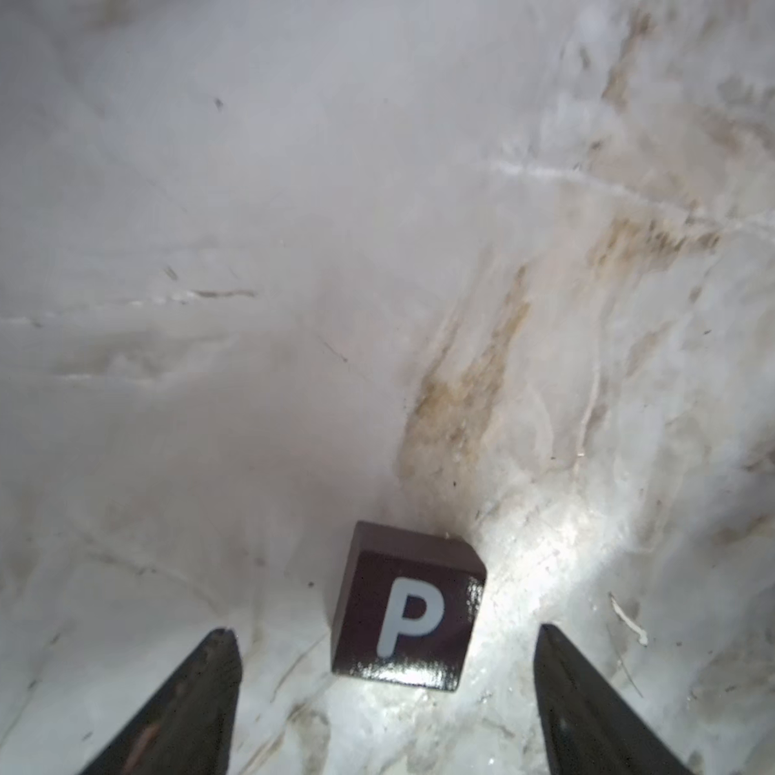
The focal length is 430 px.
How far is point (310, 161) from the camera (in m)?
0.097
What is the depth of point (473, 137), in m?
0.101
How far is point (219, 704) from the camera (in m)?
0.084
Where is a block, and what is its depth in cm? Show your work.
Pixel: (413, 579)
Edges: (340, 595), (474, 622)
Apparent size = sqrt((474 - 340)**2 + (622 - 595)**2) = 137 px
Real size ~ 3.1 cm
Depth = focal length * real size / apparent size = 430 * 3.1 / 137 = 9.7 cm
